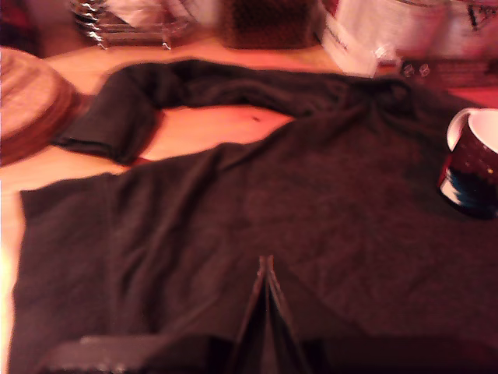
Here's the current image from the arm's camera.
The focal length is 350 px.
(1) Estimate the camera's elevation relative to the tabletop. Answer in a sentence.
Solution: The camera is at 24.6 centimetres.
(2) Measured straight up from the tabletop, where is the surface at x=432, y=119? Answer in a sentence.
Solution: It's 2.0 centimetres up.
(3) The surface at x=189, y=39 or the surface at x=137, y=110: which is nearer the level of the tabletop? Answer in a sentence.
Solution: It's the surface at x=189, y=39.
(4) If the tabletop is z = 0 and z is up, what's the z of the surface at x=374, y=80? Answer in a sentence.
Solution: It's 5.0 centimetres up.
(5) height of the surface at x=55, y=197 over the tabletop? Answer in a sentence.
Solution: It's 1.6 centimetres up.
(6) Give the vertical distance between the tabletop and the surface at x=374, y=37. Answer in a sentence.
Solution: It's 6.6 centimetres up.
